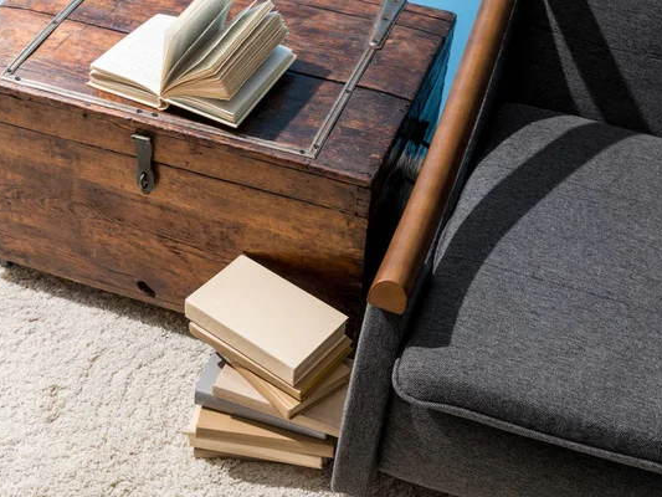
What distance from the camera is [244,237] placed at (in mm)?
1494

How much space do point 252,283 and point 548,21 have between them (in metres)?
0.75

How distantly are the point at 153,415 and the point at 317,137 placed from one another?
598 mm

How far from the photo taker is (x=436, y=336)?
115cm

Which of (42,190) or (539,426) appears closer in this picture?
(539,426)

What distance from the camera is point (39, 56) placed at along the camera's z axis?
151cm

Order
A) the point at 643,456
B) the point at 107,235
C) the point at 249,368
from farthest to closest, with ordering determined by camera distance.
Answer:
1. the point at 107,235
2. the point at 249,368
3. the point at 643,456

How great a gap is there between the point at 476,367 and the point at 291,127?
0.55 metres

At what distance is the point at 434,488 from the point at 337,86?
0.72m

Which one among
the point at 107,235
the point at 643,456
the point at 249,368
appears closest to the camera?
the point at 643,456

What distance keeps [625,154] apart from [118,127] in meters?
0.90

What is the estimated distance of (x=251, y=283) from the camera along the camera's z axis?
1417 millimetres

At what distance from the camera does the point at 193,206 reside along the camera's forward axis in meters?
1.49

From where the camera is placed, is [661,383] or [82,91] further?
[82,91]

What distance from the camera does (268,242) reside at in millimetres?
1484

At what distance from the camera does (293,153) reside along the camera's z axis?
4.47 feet

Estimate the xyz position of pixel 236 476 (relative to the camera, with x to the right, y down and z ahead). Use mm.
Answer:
(-166, 400, 1433)

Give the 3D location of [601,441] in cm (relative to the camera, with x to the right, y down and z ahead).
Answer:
(36, 26, 108)

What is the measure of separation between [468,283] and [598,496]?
0.36 m

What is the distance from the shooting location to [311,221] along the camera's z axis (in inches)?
55.7

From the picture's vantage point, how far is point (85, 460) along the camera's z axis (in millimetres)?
1442

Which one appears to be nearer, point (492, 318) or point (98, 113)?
point (492, 318)

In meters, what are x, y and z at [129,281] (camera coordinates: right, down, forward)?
(-0.41, 0.07, 1.65)
